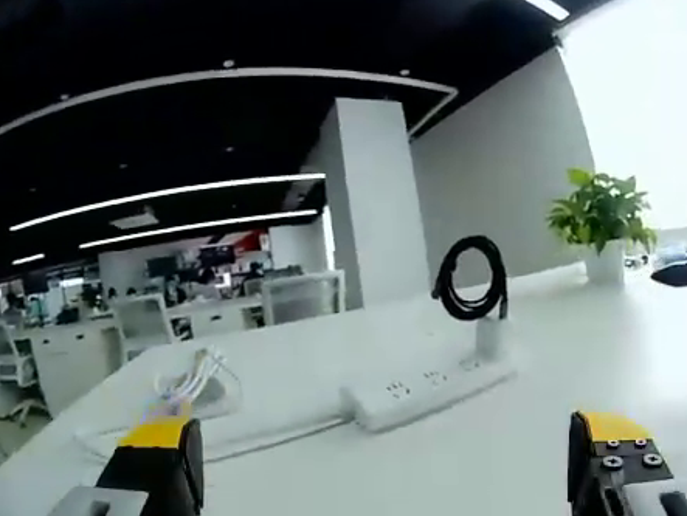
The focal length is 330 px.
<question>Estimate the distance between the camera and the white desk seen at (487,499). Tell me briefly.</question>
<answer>The white desk seen at (487,499) sits about 14.8 cm away.</answer>
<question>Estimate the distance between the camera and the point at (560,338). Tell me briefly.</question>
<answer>The point at (560,338) sits about 40.2 cm away.</answer>
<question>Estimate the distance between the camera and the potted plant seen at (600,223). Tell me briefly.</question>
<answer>The potted plant seen at (600,223) sits about 71.7 cm away.</answer>
